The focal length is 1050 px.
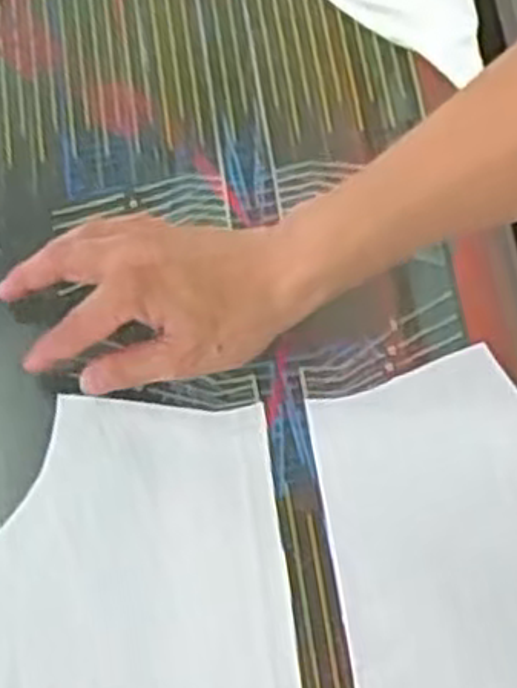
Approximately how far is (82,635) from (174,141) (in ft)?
1.00

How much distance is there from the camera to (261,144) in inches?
26.23

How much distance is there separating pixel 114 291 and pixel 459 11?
31.8cm

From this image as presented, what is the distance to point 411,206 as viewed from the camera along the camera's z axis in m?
0.47

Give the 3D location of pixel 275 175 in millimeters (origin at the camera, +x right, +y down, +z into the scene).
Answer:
(10, -103, 658)

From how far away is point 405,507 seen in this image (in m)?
0.58

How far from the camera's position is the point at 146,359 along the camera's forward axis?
1.816 feet

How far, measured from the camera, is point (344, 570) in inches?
22.38

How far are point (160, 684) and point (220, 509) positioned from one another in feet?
0.33

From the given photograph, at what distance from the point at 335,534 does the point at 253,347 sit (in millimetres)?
118

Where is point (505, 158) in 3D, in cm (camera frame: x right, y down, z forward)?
(10.2, -7.7, 45.3)

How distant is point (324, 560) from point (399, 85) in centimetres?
30.7

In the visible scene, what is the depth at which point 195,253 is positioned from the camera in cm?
52.9

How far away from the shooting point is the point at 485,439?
597 millimetres

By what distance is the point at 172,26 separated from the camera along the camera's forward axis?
0.70 meters

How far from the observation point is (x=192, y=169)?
2.149 ft

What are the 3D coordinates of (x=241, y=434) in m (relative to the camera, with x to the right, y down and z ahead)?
(-0.010, 0.051, 0.589)
